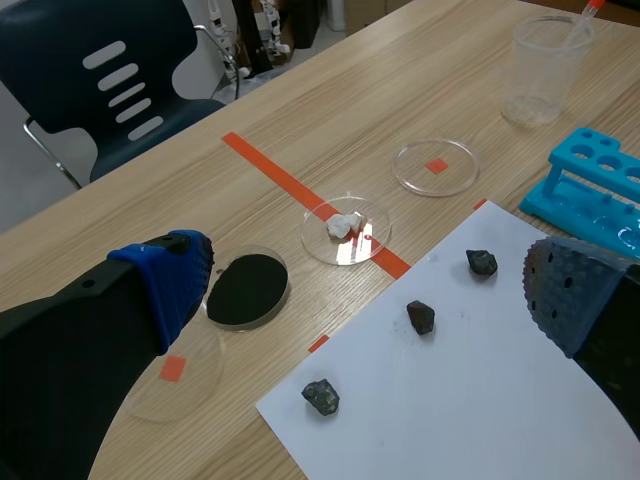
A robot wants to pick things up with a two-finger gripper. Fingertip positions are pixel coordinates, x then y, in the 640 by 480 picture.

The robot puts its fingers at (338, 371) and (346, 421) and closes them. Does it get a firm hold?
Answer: No

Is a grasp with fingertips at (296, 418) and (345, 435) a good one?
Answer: No

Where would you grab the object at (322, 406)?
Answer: [[296, 415], [349, 386]]

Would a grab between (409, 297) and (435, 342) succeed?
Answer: Yes

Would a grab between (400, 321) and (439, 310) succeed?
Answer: Yes

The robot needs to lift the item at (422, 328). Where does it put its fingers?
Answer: [[398, 327], [443, 310]]

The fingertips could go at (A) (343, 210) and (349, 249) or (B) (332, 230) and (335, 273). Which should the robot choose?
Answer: A

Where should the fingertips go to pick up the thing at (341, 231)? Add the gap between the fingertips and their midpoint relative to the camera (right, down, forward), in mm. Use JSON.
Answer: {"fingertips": [[342, 212], [347, 246]], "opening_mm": 45, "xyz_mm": [22, -18, 397]}

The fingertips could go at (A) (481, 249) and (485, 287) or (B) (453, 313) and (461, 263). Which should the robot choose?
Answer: A

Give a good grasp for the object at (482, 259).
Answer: [[479, 248], [481, 287]]

